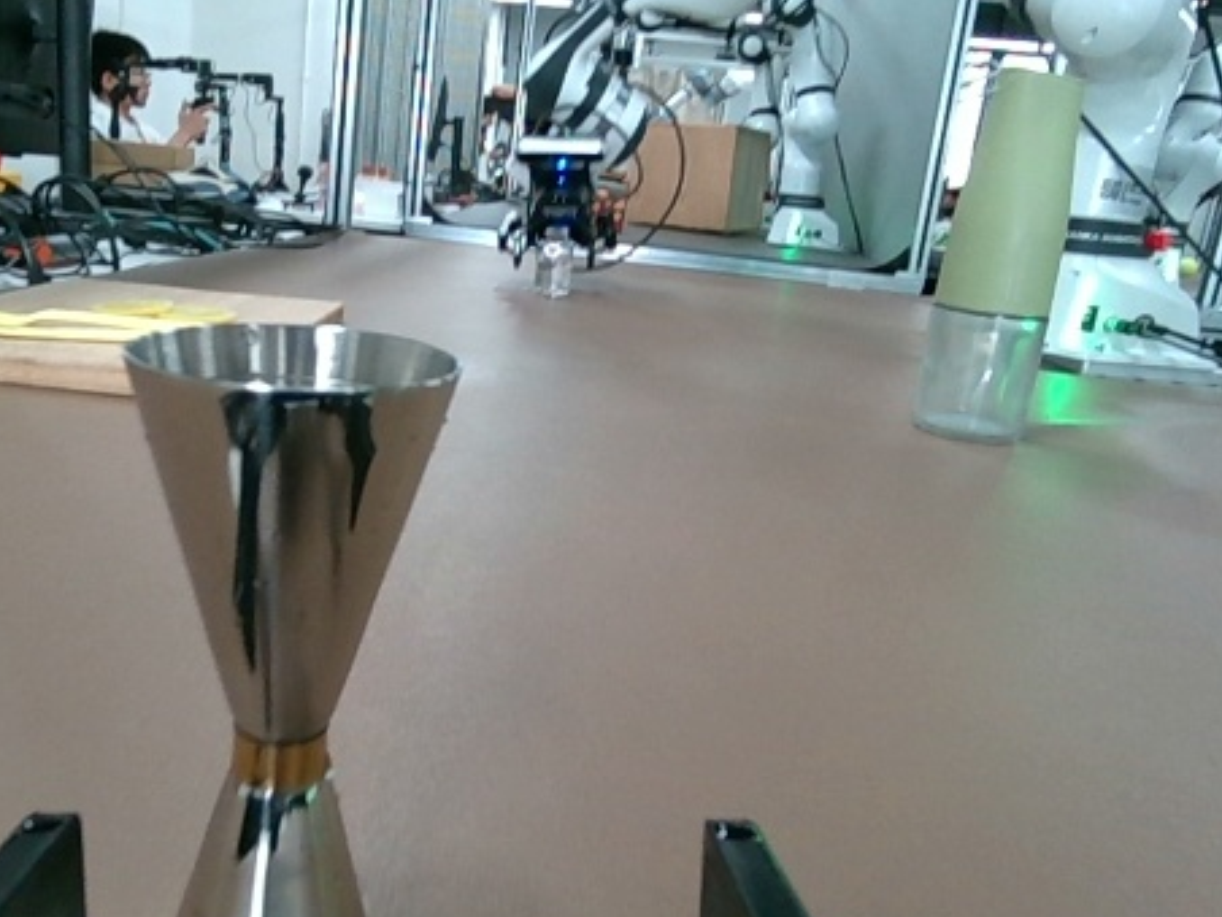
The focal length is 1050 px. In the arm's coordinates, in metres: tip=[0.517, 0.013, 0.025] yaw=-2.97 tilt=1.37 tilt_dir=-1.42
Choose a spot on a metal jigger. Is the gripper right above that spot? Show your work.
Metal jigger: at (287, 431)
Going straight down, the gripper lands at: (397, 837)
Gap right in the picture ≈ -0.017 m
Gap up in the picture ≈ -0.016 m (as if seen from straight overhead; perspective puts the point's pixel above the landing spot)
Picture right, in the arm's axes = (cos(yaw), sin(yaw)) = (cos(-2.97), sin(-2.97)) = (-0.985, -0.171)
Picture up, in the arm's axes = (-sin(yaw), cos(yaw)) = (0.171, -0.985)
Move = gap right · picture right + gap up · picture up = -0.017 · (-0.985, -0.171) + (-0.016) · (0.171, -0.985) = (0.014, 0.019) m
New position = tip + move = (0.517, 0.013) + (0.014, 0.019) = (0.531, 0.032) m
Length of the move = √(0.014² + 0.019²) = 0.024 m
Lined up (within 0.02 m)? 0.024 ≥ 0.02, so no
